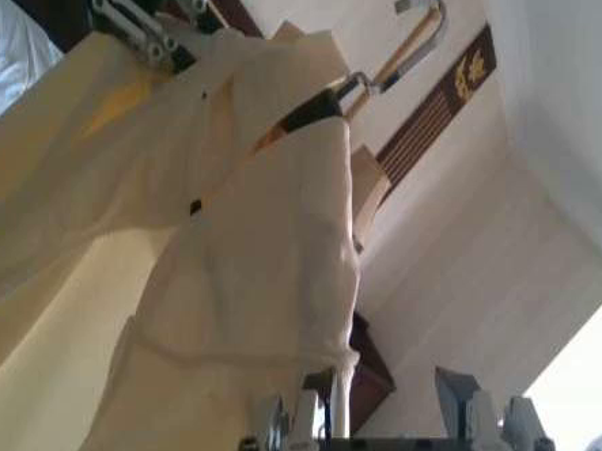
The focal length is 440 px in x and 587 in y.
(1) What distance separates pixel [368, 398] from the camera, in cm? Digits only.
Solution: 326
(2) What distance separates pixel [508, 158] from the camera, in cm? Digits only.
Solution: 368
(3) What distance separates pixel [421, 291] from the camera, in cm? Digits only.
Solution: 363
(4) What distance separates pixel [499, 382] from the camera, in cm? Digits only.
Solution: 310
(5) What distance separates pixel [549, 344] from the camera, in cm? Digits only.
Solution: 305
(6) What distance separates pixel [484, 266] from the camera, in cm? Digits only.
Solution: 347
